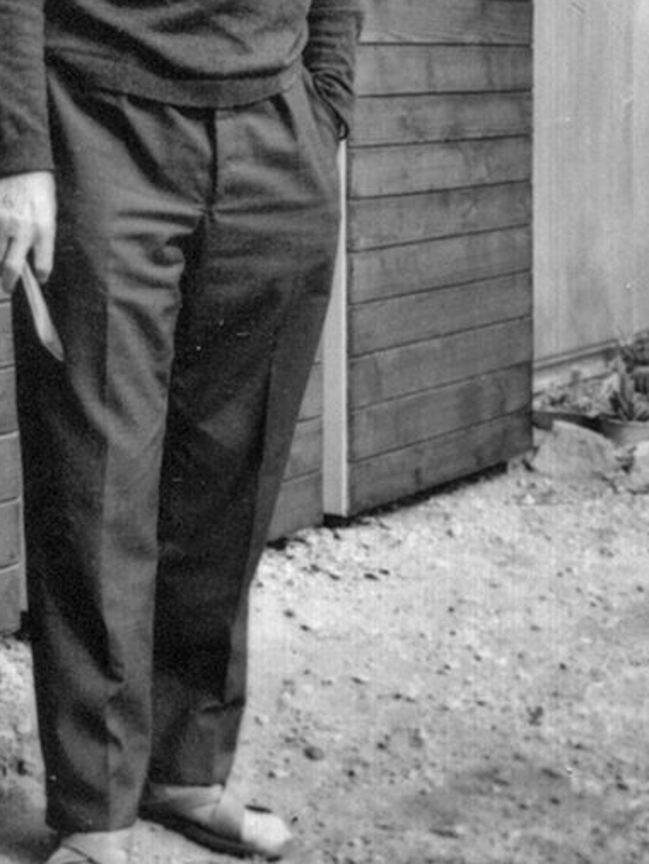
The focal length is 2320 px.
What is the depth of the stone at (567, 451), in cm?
695.3
